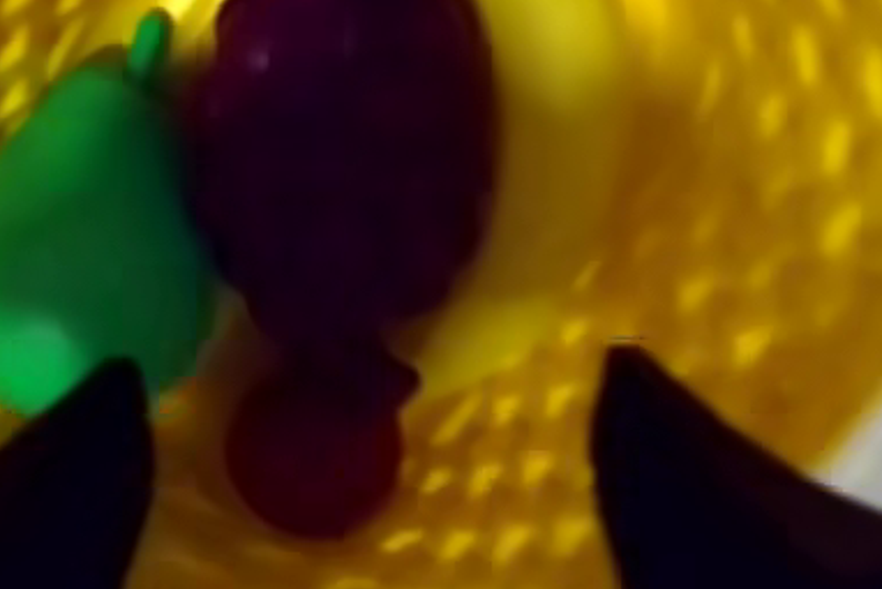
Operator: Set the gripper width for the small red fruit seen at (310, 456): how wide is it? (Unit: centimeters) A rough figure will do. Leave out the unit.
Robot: 4
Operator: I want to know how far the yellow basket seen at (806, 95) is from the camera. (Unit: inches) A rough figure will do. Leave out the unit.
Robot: 7
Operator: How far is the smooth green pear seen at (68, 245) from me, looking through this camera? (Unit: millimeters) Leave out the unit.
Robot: 166
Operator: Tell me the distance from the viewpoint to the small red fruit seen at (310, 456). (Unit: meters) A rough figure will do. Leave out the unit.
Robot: 0.20
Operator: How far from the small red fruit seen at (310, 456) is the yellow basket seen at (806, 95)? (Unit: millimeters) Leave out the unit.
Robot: 138
